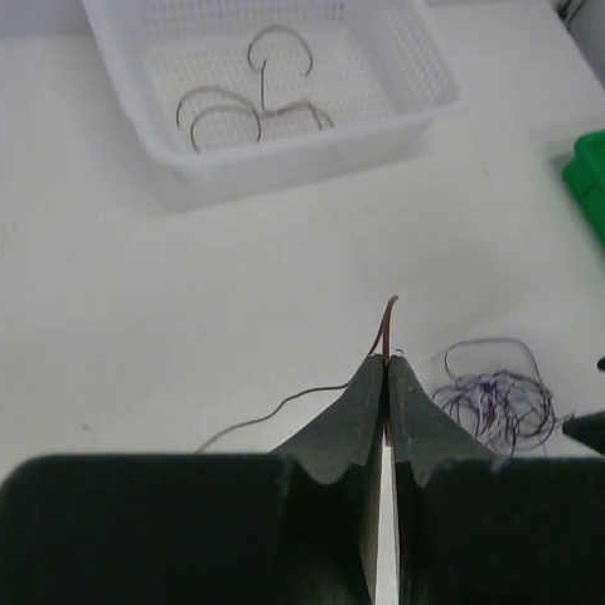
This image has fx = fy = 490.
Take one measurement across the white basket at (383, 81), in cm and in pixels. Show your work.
Physical size ≈ 34.2 cm
Edge pixels: (120, 98), (459, 98)
Apparent size = 459 - 120 = 339 px
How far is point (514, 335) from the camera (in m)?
0.576
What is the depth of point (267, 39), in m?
0.624
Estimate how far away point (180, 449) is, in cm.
44.7
